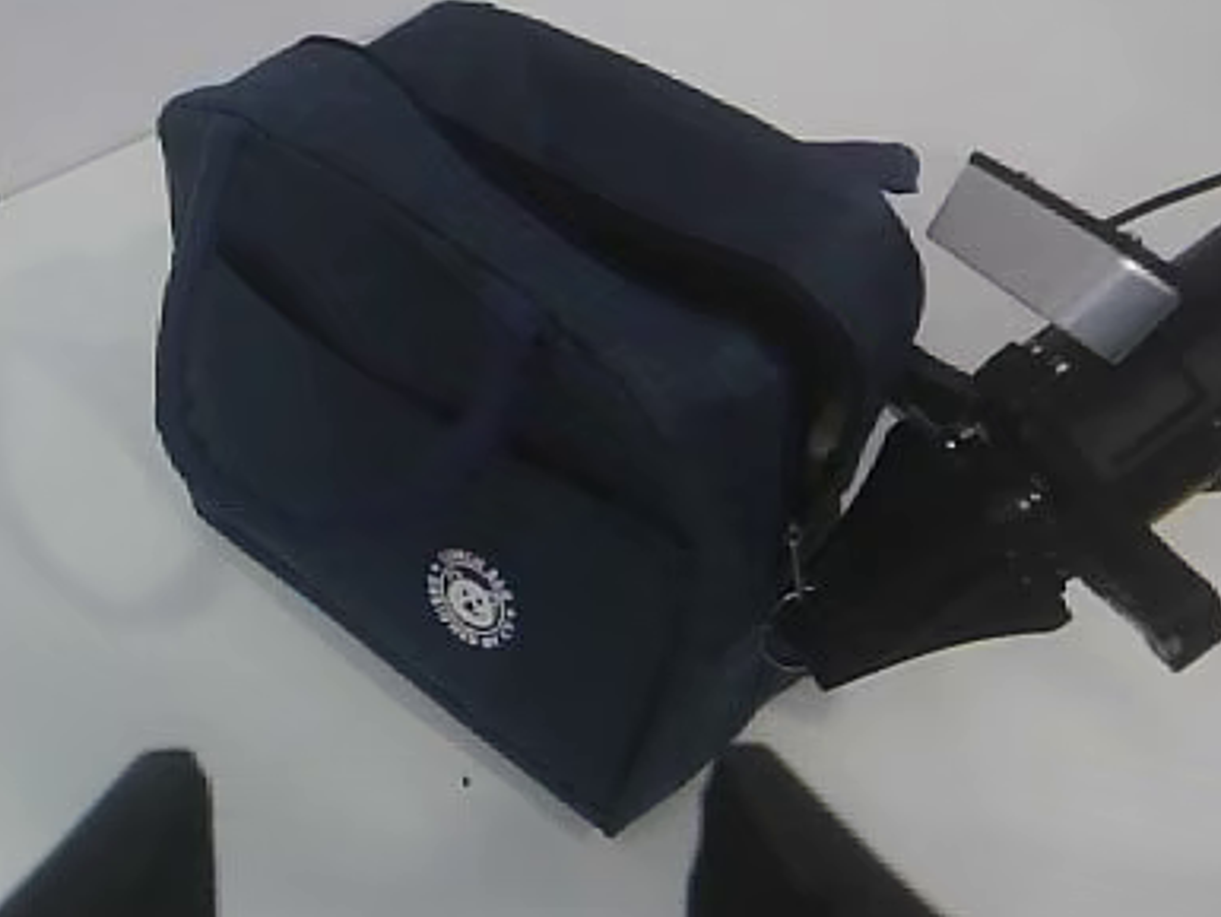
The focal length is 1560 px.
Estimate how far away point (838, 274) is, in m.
0.408
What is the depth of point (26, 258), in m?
0.704
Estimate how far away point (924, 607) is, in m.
0.427
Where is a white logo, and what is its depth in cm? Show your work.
Location: (467, 591)
Endpoints: (438, 554), (504, 643)
Apparent span = sqrt((504 - 438)**2 + (643 - 554)**2) = 111 px
Actual span ~ 3.4 cm
Depth = focal length * actual span / apparent span = 1560 * 3.4 / 111 = 47.8 cm
